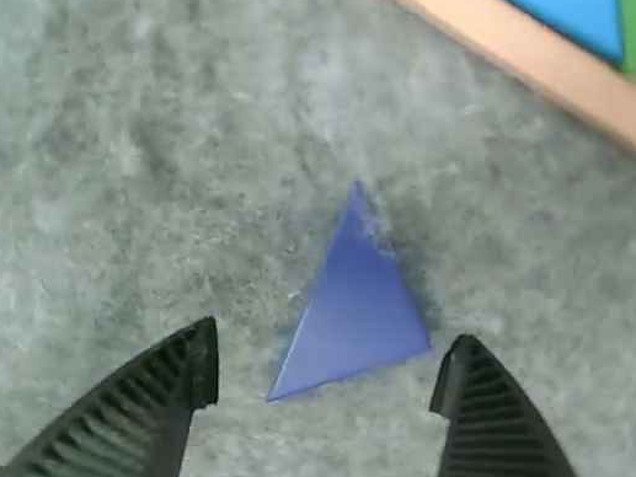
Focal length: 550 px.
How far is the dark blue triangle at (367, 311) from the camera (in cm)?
14.7
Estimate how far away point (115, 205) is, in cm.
16.4
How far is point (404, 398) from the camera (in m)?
0.16
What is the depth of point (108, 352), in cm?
17.5
